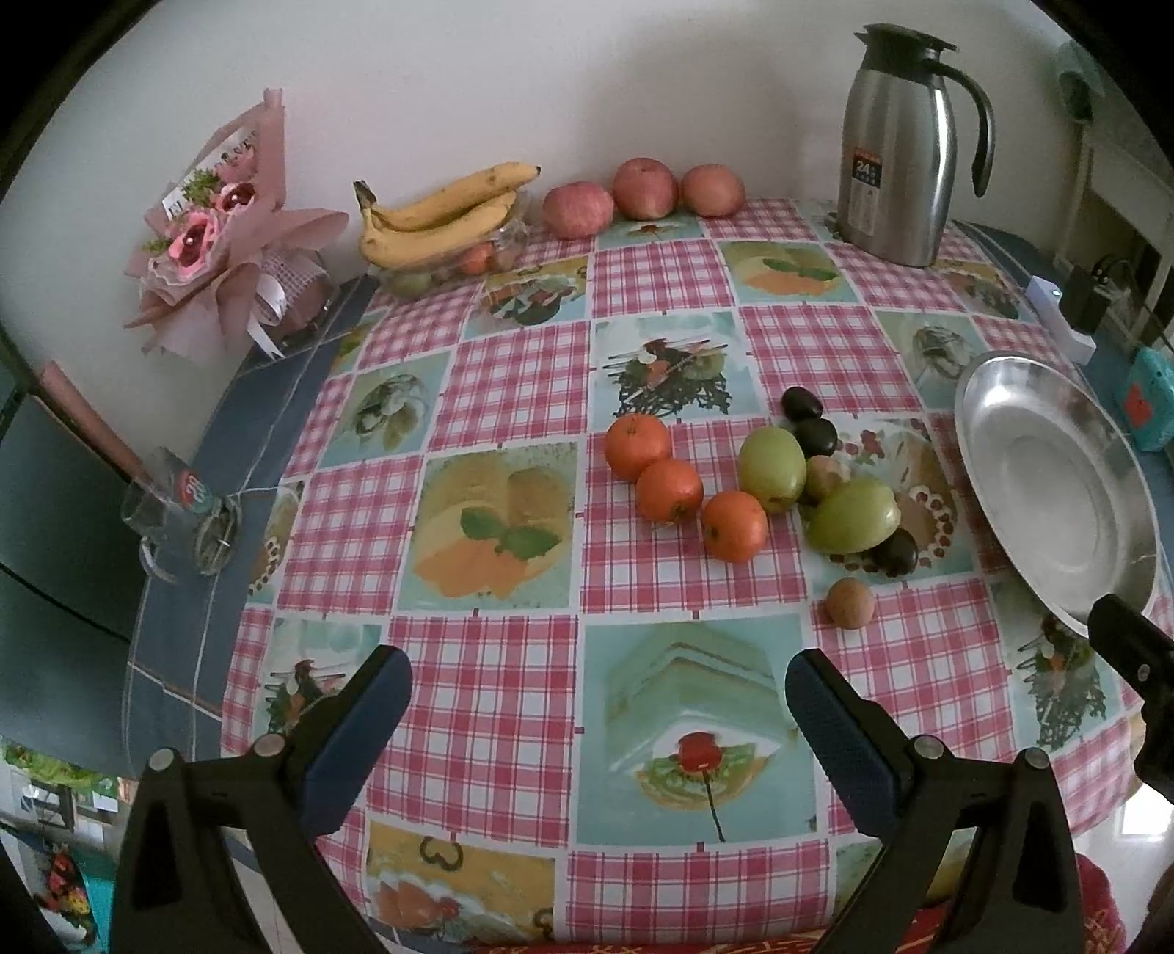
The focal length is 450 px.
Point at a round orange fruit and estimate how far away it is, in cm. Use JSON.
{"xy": [637, 442], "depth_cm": 25.2}
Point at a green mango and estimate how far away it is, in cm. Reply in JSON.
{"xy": [858, 514], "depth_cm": 20.3}
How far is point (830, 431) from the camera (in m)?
0.242
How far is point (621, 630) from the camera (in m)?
0.233
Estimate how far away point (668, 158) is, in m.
0.414
